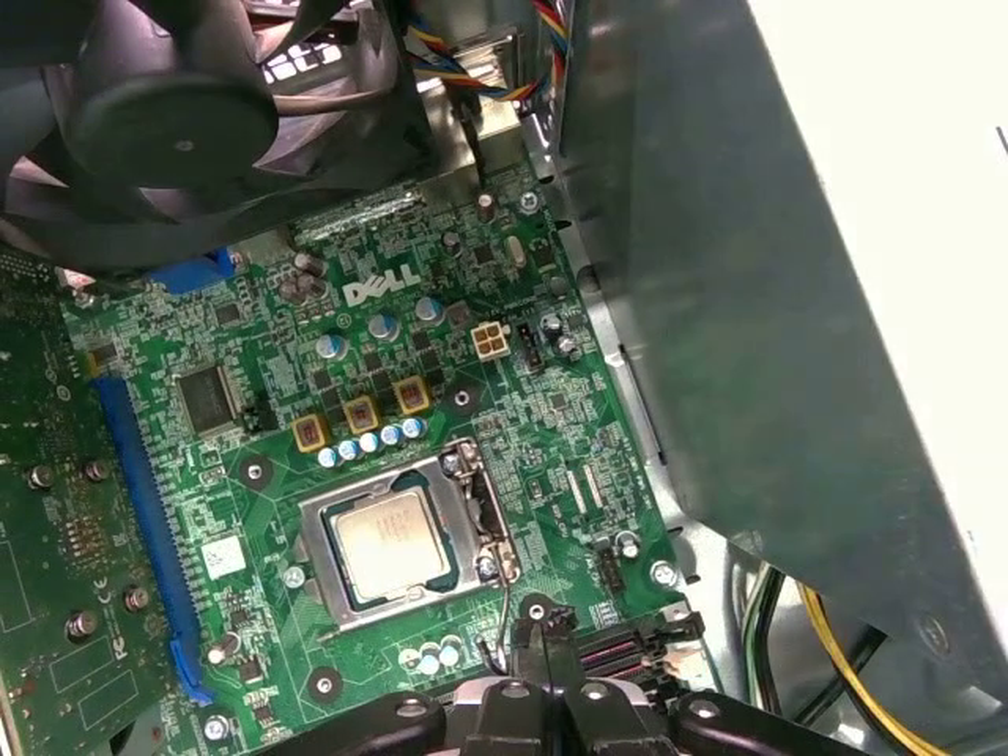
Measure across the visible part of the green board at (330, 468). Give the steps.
Real span ≈ 15.6 cm
Edge pixels: (176, 523), (607, 370)
Span in pixels = sqrt((607 - 176)^2 + (523 - 370)^2) = 457 px
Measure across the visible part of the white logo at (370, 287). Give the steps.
Real span ≈ 2.4 cm
Edge pixels: (346, 296), (413, 273)
Span in pixels = sqrt((413 - 346)^2 + (296 - 273)^2) = 71 px
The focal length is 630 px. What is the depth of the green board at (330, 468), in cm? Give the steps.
Depth = focal length * real span / span in pixels = 630 * 15.6 / 457 = 21.5 cm
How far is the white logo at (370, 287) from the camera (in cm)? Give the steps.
Depth = focal length * real span / span in pixels = 630 * 2.4 / 71 = 21.3 cm
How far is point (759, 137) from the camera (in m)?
0.08
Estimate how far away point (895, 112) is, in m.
0.07
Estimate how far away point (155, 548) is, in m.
0.20
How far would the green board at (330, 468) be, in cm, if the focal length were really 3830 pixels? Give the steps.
Depth = focal length * real span / span in pixels = 3830 * 15.6 / 457 = 130.7 cm
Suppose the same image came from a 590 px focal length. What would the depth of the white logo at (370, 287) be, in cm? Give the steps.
Depth = focal length * real span / span in pixels = 590 * 2.4 / 71 = 19.9 cm
